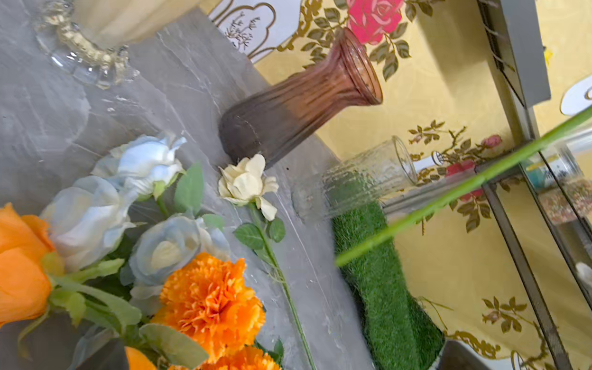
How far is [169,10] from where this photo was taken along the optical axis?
10.49 inches

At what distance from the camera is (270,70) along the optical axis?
0.669 meters

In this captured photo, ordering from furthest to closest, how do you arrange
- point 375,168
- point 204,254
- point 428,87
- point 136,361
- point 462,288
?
point 462,288 > point 428,87 > point 375,168 > point 204,254 > point 136,361

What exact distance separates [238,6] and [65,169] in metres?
0.431

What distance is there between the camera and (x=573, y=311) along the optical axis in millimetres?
673

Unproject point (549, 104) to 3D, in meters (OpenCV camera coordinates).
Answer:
(0.568, -0.171, 0.749)

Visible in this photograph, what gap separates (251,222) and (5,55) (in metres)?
0.310

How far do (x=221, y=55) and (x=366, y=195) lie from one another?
33.1cm

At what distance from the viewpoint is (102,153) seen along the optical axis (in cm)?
30.2

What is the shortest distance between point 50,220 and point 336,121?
2.152 ft

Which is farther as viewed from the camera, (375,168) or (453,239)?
(453,239)

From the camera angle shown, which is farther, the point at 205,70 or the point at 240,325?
the point at 205,70

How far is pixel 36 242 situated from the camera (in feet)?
0.599

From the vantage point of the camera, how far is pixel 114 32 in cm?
28.1

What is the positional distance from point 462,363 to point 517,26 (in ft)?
1.631

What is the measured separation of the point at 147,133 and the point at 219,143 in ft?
0.390

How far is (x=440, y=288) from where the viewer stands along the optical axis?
853 mm

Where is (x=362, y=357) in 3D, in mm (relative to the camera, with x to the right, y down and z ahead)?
(114, 284, 574)

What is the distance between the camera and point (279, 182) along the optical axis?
55.5cm

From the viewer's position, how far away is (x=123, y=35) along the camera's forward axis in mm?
285

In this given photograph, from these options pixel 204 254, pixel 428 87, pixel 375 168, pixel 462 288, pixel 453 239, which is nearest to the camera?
pixel 204 254

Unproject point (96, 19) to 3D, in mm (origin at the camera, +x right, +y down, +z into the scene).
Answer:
(-180, -139, 272)

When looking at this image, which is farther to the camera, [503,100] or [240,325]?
[503,100]
